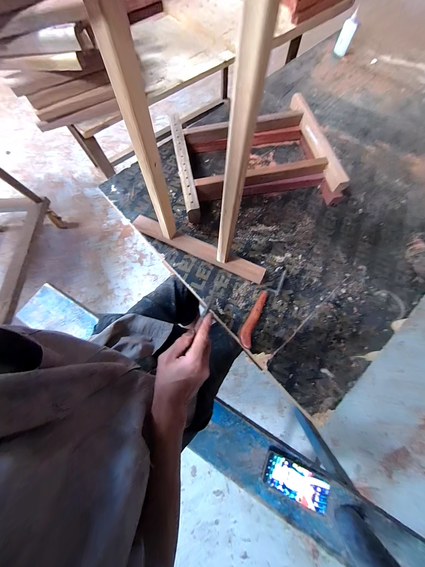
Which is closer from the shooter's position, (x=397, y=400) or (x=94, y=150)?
(x=94, y=150)

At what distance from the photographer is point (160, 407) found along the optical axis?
27.2cm

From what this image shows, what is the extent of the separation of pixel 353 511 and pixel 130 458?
617mm

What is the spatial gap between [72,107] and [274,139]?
1.938ft

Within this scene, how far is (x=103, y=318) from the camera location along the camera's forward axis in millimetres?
539

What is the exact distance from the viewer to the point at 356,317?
389 mm

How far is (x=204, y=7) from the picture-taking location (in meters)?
0.74

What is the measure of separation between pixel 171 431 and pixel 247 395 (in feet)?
2.65

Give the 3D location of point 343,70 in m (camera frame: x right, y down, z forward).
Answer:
(0.446, -0.726, 0.630)

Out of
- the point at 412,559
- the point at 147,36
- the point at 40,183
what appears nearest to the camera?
the point at 412,559

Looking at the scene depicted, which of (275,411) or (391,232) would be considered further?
(275,411)

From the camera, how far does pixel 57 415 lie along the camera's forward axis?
0.20m

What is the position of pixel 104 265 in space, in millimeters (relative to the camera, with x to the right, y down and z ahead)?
(-705, -117, 1201)

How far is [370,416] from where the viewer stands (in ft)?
2.98

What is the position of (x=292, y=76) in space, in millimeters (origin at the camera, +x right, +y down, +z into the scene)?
(270, -700, 626)

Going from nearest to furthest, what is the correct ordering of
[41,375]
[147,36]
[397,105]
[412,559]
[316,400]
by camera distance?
[41,375]
[316,400]
[412,559]
[397,105]
[147,36]

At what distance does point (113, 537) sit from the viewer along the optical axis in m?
0.16

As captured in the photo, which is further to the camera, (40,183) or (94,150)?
(40,183)

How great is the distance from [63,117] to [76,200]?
99.0 cm

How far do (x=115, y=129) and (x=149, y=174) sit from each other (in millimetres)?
1743

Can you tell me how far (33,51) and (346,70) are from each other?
91.3cm

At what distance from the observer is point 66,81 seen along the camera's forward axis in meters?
0.49

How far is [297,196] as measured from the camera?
0.49 metres
